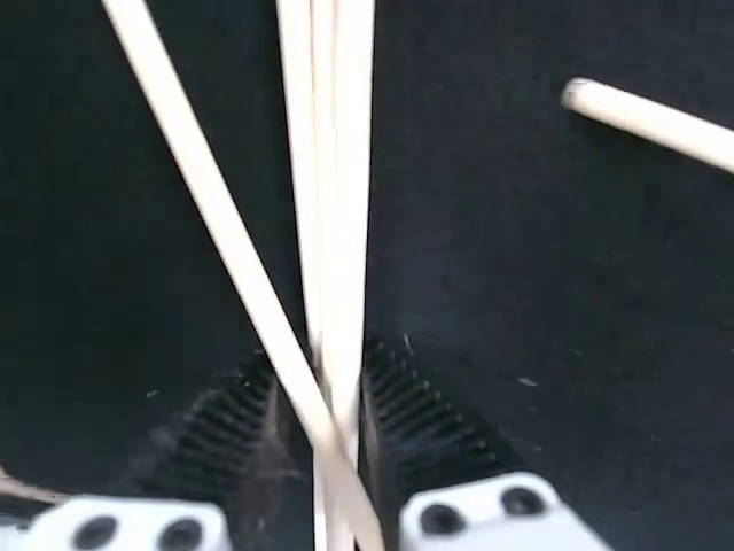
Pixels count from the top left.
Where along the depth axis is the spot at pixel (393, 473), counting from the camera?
88 mm
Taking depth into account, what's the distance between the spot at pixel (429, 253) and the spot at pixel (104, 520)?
77 mm
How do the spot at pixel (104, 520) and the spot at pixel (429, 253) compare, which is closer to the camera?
the spot at pixel (104, 520)
